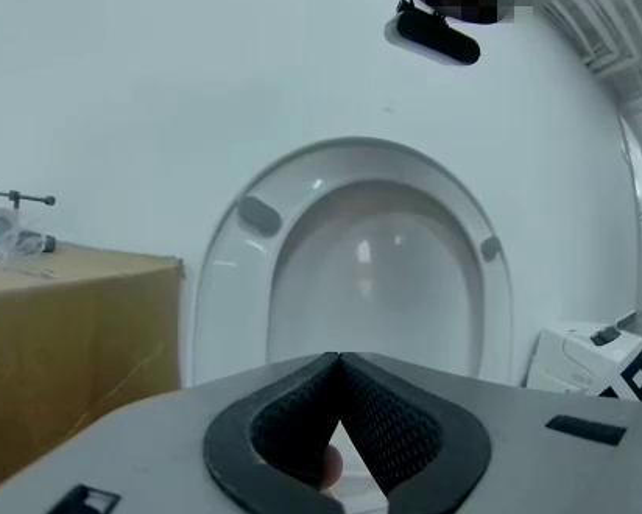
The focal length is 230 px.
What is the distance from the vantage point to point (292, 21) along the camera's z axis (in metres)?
0.421

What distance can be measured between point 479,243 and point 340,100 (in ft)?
1.366

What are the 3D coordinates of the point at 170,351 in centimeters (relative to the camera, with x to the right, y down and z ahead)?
(-25.5, 16.3, 35.6)

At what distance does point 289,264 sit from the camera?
211 millimetres

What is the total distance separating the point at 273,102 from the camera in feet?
1.380

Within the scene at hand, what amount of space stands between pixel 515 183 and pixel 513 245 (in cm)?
20.0

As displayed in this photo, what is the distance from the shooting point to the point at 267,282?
196 millimetres

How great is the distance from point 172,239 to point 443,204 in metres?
0.434

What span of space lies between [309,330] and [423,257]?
143 millimetres

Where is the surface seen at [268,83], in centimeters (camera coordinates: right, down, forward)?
(-11.5, -36.4, 41.7)

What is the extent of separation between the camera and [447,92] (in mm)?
521

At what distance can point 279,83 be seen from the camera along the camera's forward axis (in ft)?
1.385

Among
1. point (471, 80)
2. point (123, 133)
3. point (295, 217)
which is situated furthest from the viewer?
point (471, 80)

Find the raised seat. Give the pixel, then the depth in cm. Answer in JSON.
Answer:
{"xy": [237, 293], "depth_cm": 19.0}

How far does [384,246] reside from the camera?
0.238m

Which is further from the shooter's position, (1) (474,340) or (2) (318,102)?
(2) (318,102)

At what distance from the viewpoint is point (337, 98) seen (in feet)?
1.480

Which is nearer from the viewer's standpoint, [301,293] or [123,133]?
[301,293]
